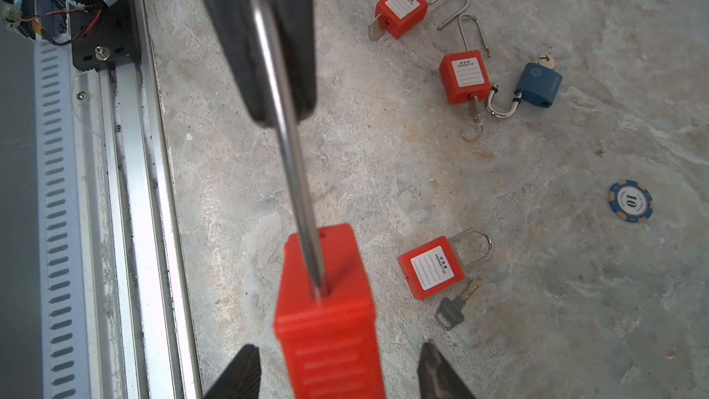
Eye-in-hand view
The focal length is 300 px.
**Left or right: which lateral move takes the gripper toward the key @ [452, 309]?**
right

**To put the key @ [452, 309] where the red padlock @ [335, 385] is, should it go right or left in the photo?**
left

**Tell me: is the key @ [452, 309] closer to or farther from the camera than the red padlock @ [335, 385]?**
farther

